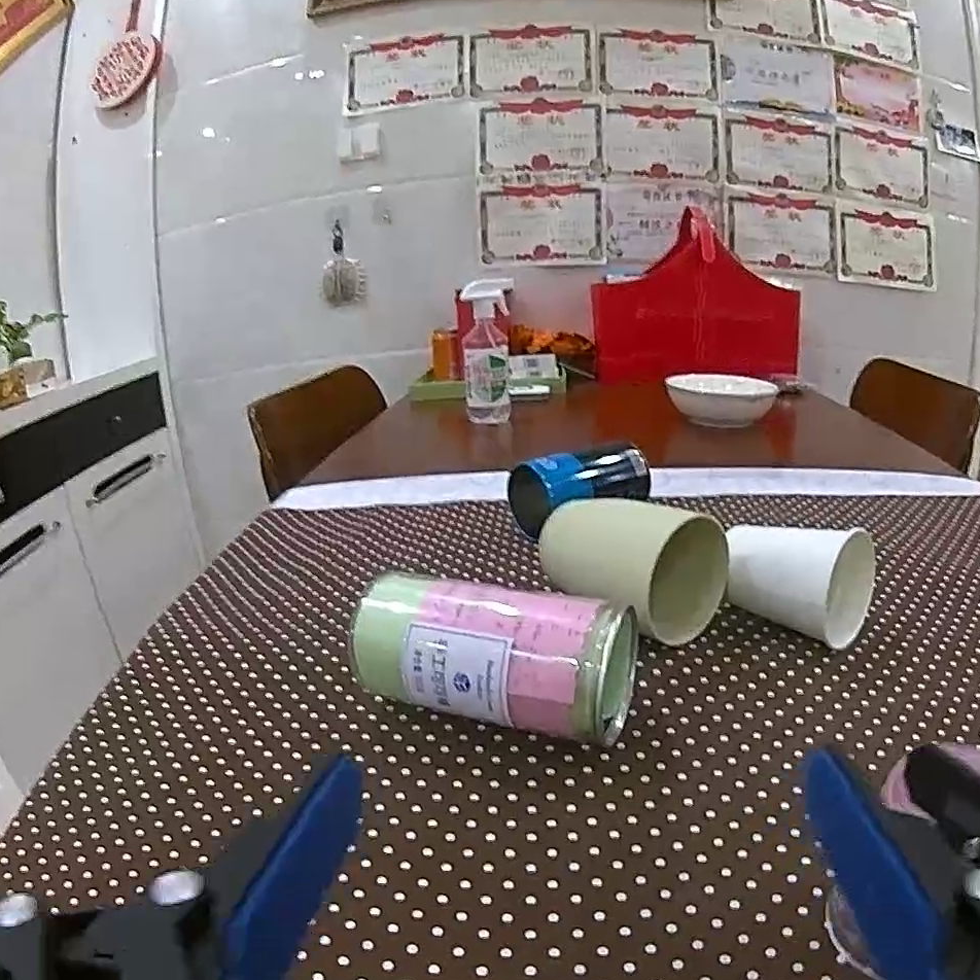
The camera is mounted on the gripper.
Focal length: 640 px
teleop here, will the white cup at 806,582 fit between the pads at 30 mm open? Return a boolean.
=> false
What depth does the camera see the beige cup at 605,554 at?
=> approx. 371 mm
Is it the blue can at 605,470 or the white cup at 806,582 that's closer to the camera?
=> the white cup
